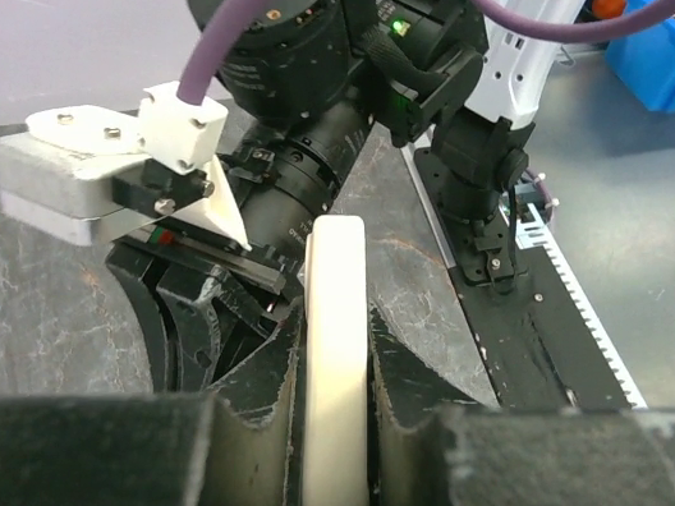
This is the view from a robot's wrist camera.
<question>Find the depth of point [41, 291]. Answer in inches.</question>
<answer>20.0 inches</answer>
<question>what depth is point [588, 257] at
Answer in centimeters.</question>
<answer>53.8 centimeters</answer>
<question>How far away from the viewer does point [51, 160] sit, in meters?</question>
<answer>0.136 meters</answer>
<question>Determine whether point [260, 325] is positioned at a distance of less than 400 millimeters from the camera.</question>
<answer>yes</answer>
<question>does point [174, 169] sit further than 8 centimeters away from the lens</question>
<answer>yes</answer>
